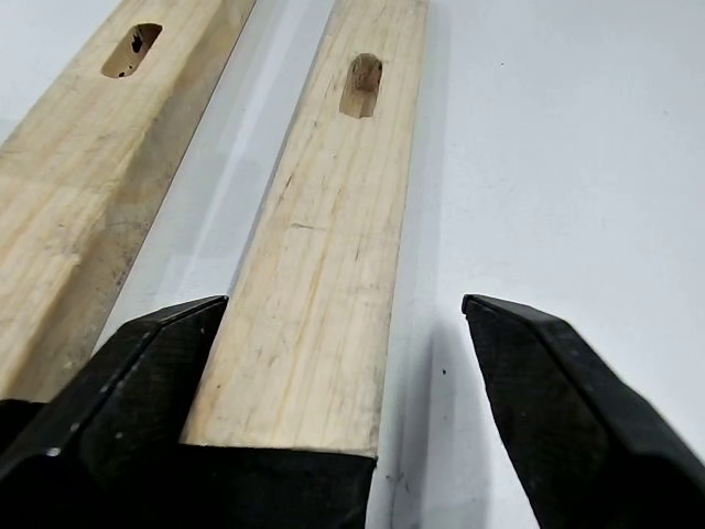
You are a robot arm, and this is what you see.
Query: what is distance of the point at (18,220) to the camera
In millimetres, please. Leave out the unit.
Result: 82
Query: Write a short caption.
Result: Two slotted pieces of wood lie on a white surface in front of a black gripper.
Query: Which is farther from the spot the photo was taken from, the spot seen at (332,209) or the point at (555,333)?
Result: spot seen at (332,209)
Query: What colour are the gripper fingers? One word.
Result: Black
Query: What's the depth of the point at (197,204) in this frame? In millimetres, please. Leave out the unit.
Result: 117
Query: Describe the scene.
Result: Two long pieces of pale wood lie side by side on a white surface, each with a rounded slot cut into its top face. The black fingers of a gripper reach in from the bottom of the view, with the end of one piece of wood between them.
